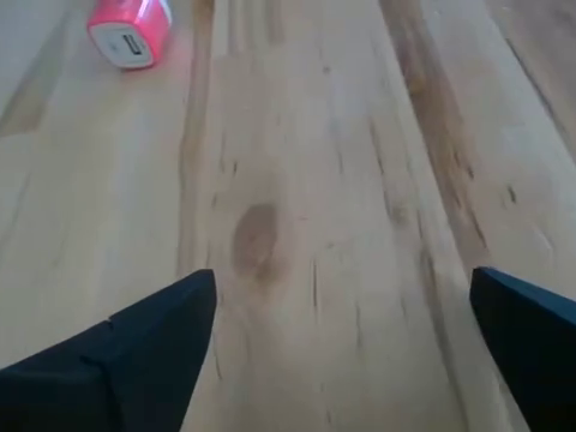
Distance from the claw tips to the pink cube charger at (130, 23) is estimated at 0.163 m.
